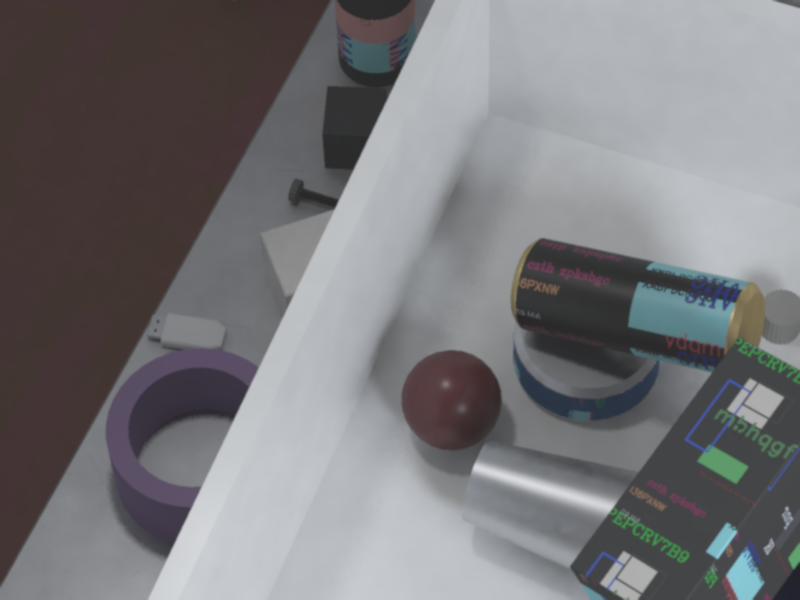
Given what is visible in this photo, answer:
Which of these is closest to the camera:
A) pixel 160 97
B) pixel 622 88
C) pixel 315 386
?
pixel 315 386

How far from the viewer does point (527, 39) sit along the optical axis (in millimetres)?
1621

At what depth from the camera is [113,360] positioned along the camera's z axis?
7.618 ft

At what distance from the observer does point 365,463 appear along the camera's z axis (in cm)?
157.1

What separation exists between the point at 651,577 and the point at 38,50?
50.70 inches

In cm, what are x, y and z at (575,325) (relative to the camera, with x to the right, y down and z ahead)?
(9.7, 1.4, 152.8)

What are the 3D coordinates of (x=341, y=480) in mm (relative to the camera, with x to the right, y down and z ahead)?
(-33, 102, 1566)

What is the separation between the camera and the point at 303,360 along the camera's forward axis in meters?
1.439

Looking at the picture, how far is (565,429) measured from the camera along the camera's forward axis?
5.185ft

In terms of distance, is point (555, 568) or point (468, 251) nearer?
point (555, 568)

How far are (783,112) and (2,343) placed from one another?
942mm

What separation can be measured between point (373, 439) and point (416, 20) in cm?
30.4

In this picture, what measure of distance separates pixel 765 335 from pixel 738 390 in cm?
23.6

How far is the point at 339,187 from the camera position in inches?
65.95

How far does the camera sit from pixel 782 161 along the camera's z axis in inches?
64.00

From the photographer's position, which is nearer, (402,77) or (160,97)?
(402,77)

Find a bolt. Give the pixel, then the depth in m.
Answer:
(308,194), 1.662 m

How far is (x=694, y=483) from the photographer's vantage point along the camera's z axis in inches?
53.52

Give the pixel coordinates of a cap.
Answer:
[781, 317]
